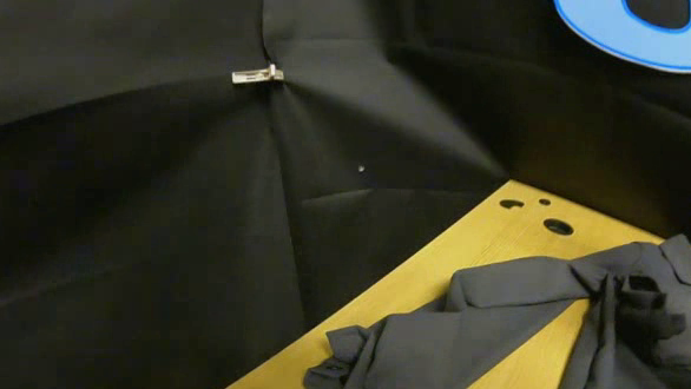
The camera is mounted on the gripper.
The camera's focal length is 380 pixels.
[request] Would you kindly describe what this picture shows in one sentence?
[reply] A crumpled dark grey cloth lies on a yellowish wooden surface with a few holes in its corner, in front of a black fabric backdrop with a small metal clip on it and part of a blue object at the top right.
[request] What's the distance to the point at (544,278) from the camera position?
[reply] 409 mm.
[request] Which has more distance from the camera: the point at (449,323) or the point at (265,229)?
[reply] The point at (265,229).
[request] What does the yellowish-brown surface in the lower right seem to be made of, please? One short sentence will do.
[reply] It seems to be made of wood or a wood-look material.
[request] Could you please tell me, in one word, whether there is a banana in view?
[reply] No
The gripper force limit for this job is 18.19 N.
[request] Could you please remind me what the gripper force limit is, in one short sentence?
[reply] The gripper force limit is 18.19 N.
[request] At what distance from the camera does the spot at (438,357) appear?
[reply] 287 mm.
